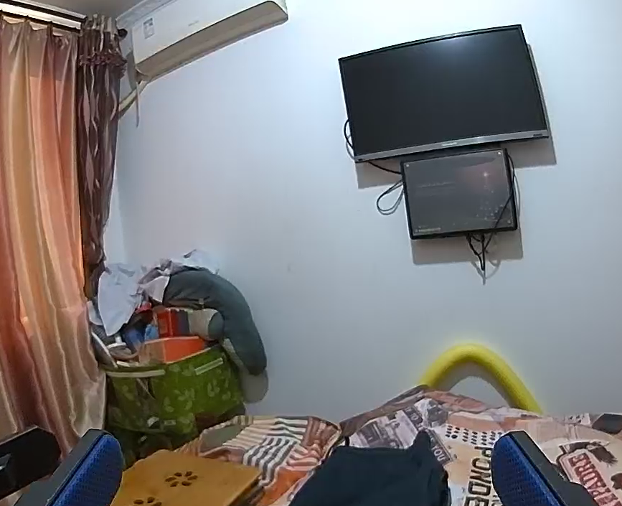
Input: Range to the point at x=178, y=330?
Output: 1.80 metres.
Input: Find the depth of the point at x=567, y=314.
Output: 1.41 metres.
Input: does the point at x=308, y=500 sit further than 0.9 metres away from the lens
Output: No
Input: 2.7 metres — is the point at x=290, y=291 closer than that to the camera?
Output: Yes
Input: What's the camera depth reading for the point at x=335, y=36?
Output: Estimated at 1.72 metres.
